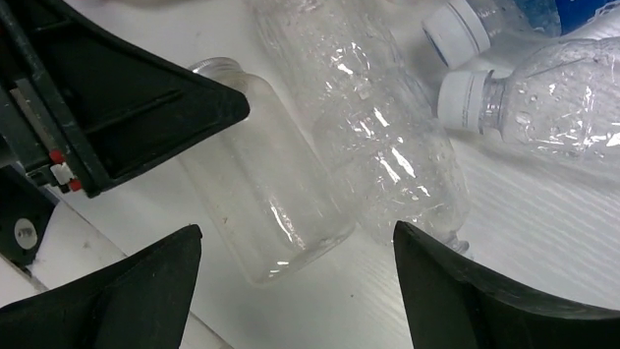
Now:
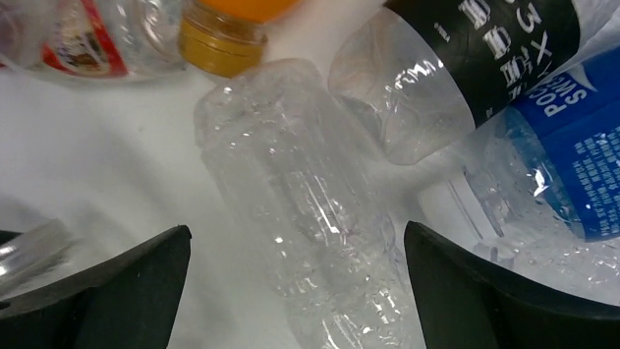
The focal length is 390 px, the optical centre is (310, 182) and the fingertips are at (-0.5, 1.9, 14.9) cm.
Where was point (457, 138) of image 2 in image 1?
out of view
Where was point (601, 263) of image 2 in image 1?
[591, 78]
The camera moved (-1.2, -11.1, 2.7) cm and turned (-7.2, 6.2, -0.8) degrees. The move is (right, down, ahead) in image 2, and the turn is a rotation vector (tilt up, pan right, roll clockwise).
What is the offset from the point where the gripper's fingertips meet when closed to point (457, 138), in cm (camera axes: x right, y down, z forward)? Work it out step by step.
In image 1: out of view, so can't triangulate
Depth by eye ≈ 15.1 cm
Right of the camera = (x - centre x) · depth / focal length = (457 - 310) · 15.1 / 390 = 5.7 cm
Down from the camera = (y - centre y) · depth / focal length = (138 - 182) · 15.1 / 390 = -1.7 cm
From the fingertips = (right, down, depth) - fingertips = (5.7, -1.7, 15.1) - (-0.5, 1.9, 14.9) = (6.2, -3.6, 0.2) cm
Between the fingers? no
